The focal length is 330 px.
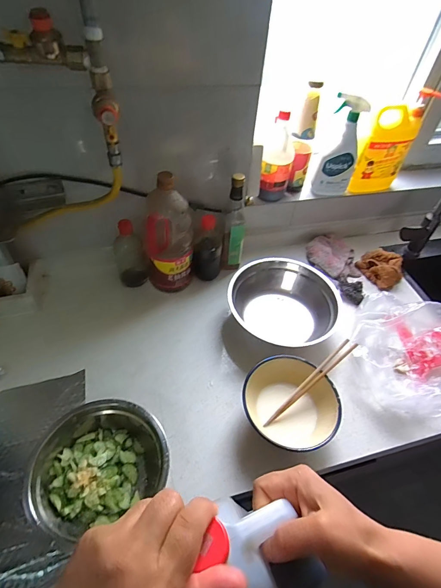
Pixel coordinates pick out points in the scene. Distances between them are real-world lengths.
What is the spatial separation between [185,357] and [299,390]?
25.0 cm

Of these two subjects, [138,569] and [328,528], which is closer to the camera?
[138,569]

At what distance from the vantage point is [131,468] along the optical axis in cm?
56.7

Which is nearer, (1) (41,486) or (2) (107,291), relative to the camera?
(1) (41,486)

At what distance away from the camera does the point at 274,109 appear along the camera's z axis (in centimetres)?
81.6

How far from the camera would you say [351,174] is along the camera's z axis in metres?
0.912

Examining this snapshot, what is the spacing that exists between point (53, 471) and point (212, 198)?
2.115 ft

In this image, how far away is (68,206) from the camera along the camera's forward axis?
0.717 metres

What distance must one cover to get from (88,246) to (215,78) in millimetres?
478

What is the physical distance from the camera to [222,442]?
618 mm

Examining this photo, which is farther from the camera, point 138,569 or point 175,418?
point 175,418

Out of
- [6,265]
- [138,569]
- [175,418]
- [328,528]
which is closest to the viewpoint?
[138,569]

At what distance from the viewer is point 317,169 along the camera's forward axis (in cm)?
91.0

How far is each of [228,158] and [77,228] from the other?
39.9cm

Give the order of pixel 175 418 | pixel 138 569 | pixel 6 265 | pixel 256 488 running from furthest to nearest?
pixel 6 265, pixel 175 418, pixel 256 488, pixel 138 569

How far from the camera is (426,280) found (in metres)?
1.383

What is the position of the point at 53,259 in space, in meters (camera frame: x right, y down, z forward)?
(-0.412, -0.085, 0.821)

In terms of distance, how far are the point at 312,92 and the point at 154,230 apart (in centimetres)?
49.3

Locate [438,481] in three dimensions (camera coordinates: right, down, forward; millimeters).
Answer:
(1002, 863, 1535)

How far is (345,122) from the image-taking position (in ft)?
2.722

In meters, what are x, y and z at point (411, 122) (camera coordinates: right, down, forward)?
(0.498, -0.449, 0.872)

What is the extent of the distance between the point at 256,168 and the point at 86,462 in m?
0.712

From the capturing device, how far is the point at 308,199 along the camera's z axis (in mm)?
977
